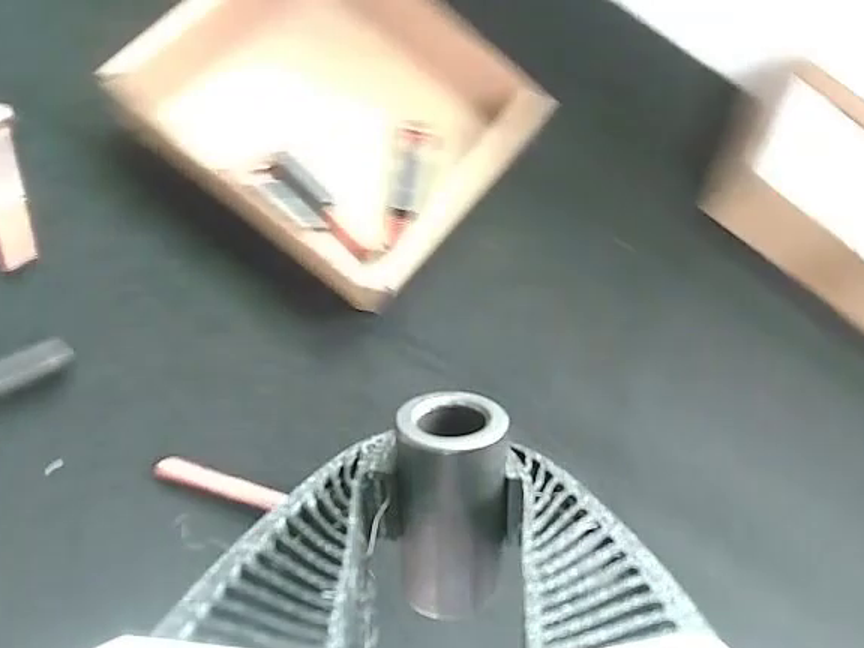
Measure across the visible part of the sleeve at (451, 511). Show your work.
Physical size ≈ 4.4 cm
Edges: (448, 620), (456, 392)
Size in the image = √((456 − 448)² + (620 − 392)²) = 228 px
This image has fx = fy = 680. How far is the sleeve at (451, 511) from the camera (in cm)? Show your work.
Depth = focal length × physical size ÷ size in the image = 680 × 4.4 ÷ 228 = 13.1 cm
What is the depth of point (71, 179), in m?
0.346
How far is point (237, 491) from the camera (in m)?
0.322
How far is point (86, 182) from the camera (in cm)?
34.8
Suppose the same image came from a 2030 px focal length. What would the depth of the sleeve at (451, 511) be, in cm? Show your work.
Depth = focal length × physical size ÷ size in the image = 2030 × 4.4 ÷ 228 = 39.2 cm
